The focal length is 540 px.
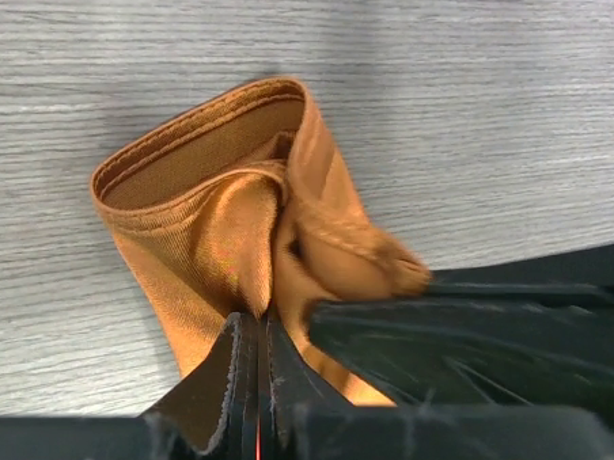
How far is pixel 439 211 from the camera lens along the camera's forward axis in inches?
8.36

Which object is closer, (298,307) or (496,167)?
(298,307)

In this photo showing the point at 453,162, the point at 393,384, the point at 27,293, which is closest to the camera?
the point at 393,384

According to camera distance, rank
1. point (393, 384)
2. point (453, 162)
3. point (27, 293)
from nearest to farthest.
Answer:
point (393, 384) → point (27, 293) → point (453, 162)

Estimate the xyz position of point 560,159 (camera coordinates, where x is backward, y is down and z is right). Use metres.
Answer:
(-0.233, -0.029, 0.106)

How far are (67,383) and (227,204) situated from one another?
0.277ft

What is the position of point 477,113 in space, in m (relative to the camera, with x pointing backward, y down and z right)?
(-0.205, -0.043, 0.063)

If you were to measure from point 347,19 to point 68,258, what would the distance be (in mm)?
112

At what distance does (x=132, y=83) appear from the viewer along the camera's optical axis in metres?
0.15

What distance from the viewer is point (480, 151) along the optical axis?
212 mm

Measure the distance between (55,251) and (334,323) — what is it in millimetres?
85

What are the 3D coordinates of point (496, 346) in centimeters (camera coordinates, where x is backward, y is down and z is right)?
(-10.5, 2.3, 3.7)

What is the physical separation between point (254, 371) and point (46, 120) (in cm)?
9.2

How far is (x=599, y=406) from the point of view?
96 mm

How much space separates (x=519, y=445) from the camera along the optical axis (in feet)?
0.11

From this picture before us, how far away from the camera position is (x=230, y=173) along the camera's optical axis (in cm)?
13.7

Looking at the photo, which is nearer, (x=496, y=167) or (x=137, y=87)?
(x=137, y=87)

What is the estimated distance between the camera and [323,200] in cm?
15.1

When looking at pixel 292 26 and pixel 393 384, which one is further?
pixel 292 26

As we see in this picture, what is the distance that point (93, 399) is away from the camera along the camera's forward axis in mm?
171

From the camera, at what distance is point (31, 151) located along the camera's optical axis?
0.14 meters

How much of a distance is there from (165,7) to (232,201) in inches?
2.23

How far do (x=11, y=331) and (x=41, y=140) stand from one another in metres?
0.06
